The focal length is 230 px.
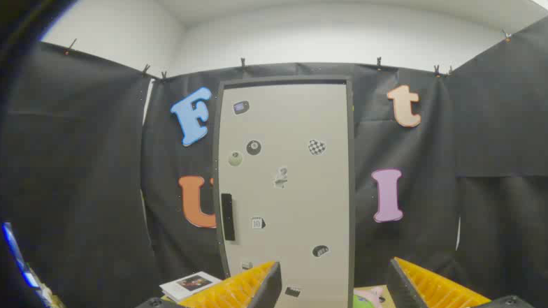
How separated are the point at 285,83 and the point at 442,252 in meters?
1.25

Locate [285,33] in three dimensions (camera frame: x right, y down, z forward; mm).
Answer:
(21, -945, 1335)

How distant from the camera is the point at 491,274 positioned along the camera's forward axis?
1.602 ft

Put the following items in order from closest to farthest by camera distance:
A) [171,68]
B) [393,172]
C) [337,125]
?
[337,125], [393,172], [171,68]

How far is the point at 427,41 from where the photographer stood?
111.5 cm

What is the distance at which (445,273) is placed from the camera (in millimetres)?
815

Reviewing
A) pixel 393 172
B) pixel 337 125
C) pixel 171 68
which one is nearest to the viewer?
pixel 337 125

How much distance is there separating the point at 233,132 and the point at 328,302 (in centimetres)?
68.1

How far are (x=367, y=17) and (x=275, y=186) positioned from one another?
152.8cm

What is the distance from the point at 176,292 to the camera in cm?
69.1

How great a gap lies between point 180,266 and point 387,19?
2.33 meters

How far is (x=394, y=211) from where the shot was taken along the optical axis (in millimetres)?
992

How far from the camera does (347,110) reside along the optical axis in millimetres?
616

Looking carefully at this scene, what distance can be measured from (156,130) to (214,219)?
707mm

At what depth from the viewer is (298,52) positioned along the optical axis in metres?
1.28

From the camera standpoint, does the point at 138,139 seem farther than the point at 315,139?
Yes

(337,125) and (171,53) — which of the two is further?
(171,53)

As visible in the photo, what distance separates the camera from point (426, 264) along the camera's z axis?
880 millimetres

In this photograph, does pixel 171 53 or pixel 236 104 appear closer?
pixel 236 104

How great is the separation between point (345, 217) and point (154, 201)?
1.09 m

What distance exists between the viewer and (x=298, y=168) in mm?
621

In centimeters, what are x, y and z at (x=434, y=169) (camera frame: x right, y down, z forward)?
(81.8, 7.6, 95.3)

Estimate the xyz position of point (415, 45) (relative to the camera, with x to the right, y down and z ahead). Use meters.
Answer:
(0.877, -0.888, 1.128)
